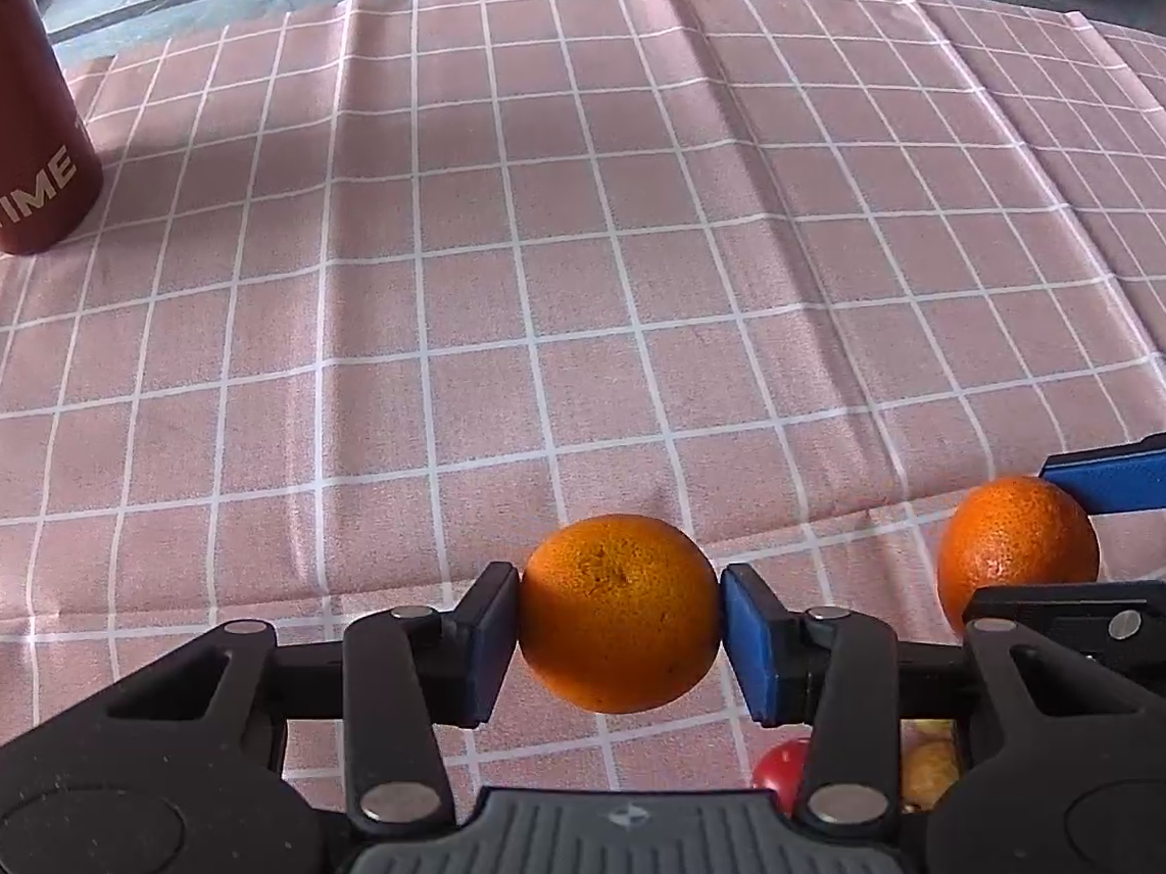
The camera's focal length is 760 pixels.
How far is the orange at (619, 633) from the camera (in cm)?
15.0
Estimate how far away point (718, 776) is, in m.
0.202
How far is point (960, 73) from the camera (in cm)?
39.2
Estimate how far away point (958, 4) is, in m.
0.437
